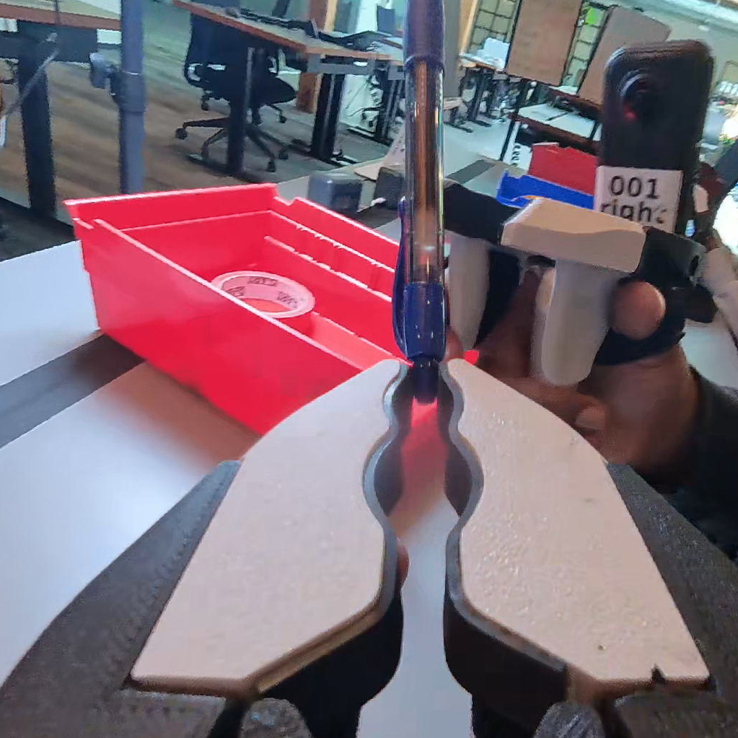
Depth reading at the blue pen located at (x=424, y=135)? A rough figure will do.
15 cm.
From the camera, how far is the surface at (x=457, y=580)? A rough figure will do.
7 cm.
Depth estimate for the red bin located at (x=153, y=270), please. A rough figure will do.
42 cm.
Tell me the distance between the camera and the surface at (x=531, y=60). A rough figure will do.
229 cm.
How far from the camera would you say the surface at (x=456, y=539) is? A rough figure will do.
8 cm.
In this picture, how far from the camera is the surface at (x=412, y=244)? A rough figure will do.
14 cm.
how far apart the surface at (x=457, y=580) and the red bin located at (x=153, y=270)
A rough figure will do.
39 cm.
